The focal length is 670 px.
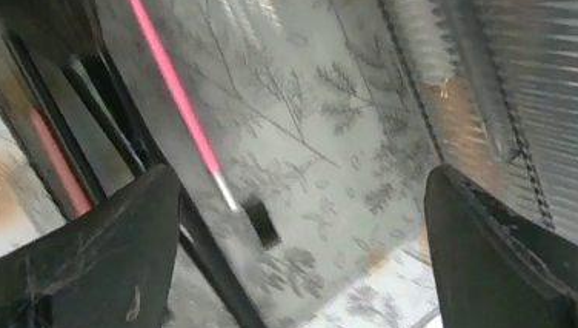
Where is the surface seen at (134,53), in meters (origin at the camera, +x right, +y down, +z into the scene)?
(-0.061, -0.044, 0.260)

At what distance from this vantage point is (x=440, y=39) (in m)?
0.222

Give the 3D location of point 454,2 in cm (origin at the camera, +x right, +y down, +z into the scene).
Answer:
(5.2, -5.0, 20.3)

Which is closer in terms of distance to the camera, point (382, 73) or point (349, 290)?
point (382, 73)

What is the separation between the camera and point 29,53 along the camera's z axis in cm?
23.7

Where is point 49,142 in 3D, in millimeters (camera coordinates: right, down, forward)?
(-89, -8, 251)

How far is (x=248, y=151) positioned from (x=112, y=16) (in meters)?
0.083

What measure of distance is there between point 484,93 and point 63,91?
0.152m

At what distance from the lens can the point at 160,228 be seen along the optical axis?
0.132 metres

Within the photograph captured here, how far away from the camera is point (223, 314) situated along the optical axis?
310 millimetres

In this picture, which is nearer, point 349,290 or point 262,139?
point 262,139

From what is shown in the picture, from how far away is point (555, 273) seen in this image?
0.085 meters

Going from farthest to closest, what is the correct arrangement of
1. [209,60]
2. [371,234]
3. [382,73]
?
1. [371,234]
2. [382,73]
3. [209,60]

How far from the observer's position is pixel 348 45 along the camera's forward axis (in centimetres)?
30.6

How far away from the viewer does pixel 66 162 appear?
25.4cm

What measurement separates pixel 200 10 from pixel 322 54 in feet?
0.204

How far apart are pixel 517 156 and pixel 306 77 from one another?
10.9 centimetres

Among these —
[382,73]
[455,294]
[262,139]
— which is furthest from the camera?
[382,73]

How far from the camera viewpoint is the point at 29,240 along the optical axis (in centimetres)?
25.9

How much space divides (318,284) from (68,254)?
0.806ft

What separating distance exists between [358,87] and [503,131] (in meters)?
0.103

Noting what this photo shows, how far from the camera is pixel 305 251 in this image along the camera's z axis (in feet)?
1.060
